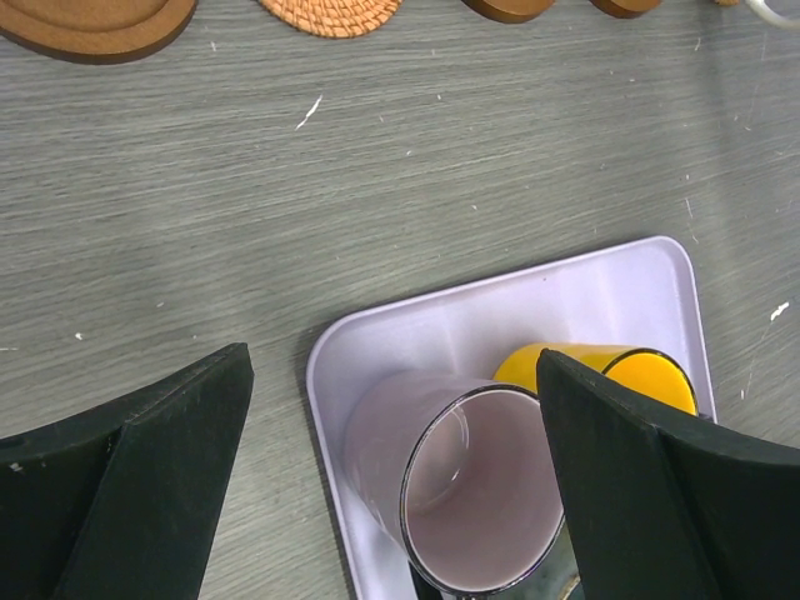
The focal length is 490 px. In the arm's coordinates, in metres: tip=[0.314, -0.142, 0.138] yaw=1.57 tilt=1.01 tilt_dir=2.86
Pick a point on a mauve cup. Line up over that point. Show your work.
Mauve cup: at (448, 463)
Going straight down, the gripper lands at: (299, 347)
Offset right in the picture ≈ 0.087 m
Offset up in the picture ≈ -0.066 m
Picture right, in the arm's axes = (cos(yaw), sin(yaw)) = (cos(1.57), sin(1.57)) = (0.001, 1.000)
Picture up, in the arm's axes = (-sin(yaw), cos(yaw)) = (-1.000, 0.001)
Move = offset right × picture right + offset up × picture up = 0.087 × (0.001, 1.000) + (-0.066) × (-1.000, 0.001) = (0.066, 0.087) m
Goal = tip + move = (0.314, -0.142) + (0.066, 0.087) = (0.380, -0.055) m
Length of the move = √(0.066² + 0.087²) = 0.109 m
Lined up to begin with (within 0.02 m)? 0.109 ≥ 0.02, so no
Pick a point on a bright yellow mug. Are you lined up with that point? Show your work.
Bright yellow mug: at (648, 371)
Going straight down, the gripper lands at: (299, 347)
Offset right in the picture ≈ 0.166 m
Offset up in the picture ≈ -0.010 m
Picture right, in the arm's axes = (cos(yaw), sin(yaw)) = (cos(1.57), sin(1.57)) = (0.001, 1.000)
Picture up, in the arm's axes = (-sin(yaw), cos(yaw)) = (-1.000, 0.001)
Move = offset right × picture right + offset up × picture up = 0.166 × (0.001, 1.000) + (-0.010) × (-1.000, 0.001) = (0.010, 0.166) m
Goal = tip + move = (0.314, -0.142) + (0.010, 0.166) = (0.324, 0.024) m
Length of the move = √(0.010² + 0.166²) = 0.166 m
Lined up (within 0.02 m)? 0.166 ≥ 0.02, so no
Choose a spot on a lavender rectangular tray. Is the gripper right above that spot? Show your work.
Lavender rectangular tray: at (629, 294)
Going straight down, the gripper lands at: (299, 347)
Offset right in the picture ≈ 0.243 m
Offset up in the picture ≈ 0.040 m
Picture right, in the arm's axes = (cos(yaw), sin(yaw)) = (cos(1.57), sin(1.57)) = (0.001, 1.000)
Picture up, in the arm's axes = (-sin(yaw), cos(yaw)) = (-1.000, 0.001)
Move = offset right × picture right + offset up × picture up = 0.243 × (0.001, 1.000) + 0.040 × (-1.000, 0.001) = (-0.040, 0.243) m
Goal = tip + move = (0.314, -0.142) + (-0.040, 0.243) = (0.274, 0.101) m
Length of the move = √((-0.040)² + 0.243²) = 0.246 m
Lined up (within 0.02 m)? 0.246 ≥ 0.02, so no
